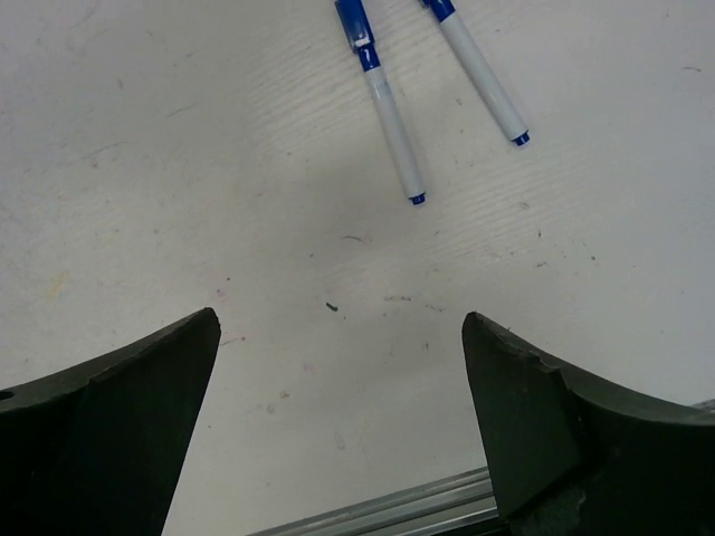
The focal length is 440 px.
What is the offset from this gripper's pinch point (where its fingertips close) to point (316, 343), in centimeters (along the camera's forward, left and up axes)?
(12.7, 2.0, -2.7)

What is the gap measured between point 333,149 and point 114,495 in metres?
0.19

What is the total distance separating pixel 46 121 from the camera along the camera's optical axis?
9.33 inches

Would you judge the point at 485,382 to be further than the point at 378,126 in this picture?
No

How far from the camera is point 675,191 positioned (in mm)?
232

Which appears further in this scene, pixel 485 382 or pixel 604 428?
pixel 485 382

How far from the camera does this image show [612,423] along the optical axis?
6.5 centimetres

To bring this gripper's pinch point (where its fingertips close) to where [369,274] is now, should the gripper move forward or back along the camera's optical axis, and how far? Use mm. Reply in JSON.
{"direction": "forward", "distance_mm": 109}

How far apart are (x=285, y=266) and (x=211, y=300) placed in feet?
0.17

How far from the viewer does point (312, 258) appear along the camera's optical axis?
0.26m

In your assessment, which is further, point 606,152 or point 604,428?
point 606,152

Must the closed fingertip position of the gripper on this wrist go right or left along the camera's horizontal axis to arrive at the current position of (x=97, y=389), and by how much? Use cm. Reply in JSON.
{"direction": "left", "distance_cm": 4.4}

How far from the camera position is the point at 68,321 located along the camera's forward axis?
281 millimetres

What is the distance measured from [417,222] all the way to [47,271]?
22.9 centimetres

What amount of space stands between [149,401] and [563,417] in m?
0.09

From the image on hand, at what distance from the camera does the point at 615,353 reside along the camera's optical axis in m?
0.27

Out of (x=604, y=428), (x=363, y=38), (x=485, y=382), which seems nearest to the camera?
(x=604, y=428)

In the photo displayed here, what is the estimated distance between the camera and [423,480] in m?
0.31

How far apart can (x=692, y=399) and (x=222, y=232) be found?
0.31 metres

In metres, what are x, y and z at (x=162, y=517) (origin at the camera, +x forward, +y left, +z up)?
(0.113, 0.051, -0.063)

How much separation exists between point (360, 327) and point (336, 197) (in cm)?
8.2

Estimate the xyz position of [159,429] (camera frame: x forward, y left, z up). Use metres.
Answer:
(0.109, 0.050, -0.039)

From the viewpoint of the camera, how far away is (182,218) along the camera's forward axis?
0.25m

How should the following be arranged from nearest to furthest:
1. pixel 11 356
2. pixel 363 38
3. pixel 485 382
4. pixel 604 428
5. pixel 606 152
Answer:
pixel 604 428 < pixel 485 382 < pixel 363 38 < pixel 606 152 < pixel 11 356

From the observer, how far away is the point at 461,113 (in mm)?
224

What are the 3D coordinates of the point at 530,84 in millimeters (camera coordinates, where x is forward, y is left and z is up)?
(217, -86, 95)

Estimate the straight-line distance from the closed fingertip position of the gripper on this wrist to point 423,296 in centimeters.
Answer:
12.1
